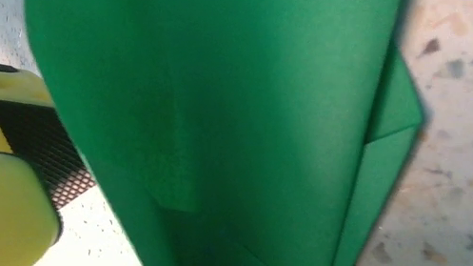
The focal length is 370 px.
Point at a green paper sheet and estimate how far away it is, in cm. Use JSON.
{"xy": [221, 88], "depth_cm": 7.2}
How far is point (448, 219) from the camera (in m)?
0.049
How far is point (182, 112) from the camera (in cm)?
8.2
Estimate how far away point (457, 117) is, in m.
0.047
